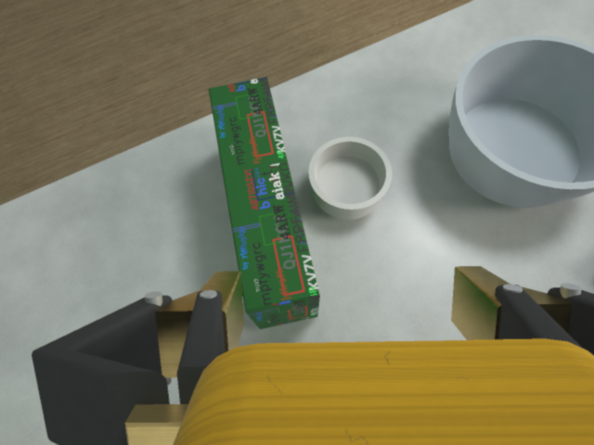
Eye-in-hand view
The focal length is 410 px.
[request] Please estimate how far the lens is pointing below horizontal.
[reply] approximately 68°
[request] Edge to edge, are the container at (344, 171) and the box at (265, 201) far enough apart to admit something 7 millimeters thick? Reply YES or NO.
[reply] YES
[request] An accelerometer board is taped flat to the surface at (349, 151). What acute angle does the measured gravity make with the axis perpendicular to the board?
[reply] approximately 83°
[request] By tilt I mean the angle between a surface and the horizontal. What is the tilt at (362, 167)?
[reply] approximately 1°
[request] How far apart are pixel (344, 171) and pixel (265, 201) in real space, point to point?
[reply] approximately 84 millimeters
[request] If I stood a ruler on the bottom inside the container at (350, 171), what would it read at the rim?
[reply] approximately 16 millimeters
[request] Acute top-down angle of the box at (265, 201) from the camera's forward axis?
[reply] approximately 8°
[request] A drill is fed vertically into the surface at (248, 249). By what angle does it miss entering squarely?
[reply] approximately 0°
